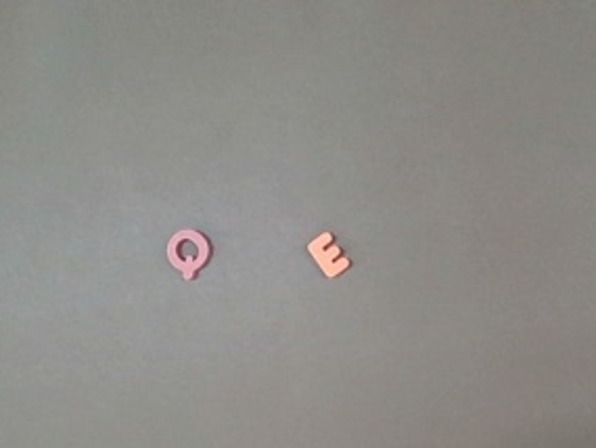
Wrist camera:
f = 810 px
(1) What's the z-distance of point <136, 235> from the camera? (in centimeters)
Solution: 66.6
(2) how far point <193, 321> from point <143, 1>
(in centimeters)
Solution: 25.5
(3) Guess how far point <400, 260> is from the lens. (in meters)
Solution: 0.630
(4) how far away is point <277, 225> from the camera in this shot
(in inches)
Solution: 25.5
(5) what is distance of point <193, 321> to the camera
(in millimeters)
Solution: 653
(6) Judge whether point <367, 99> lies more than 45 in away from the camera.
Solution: No.
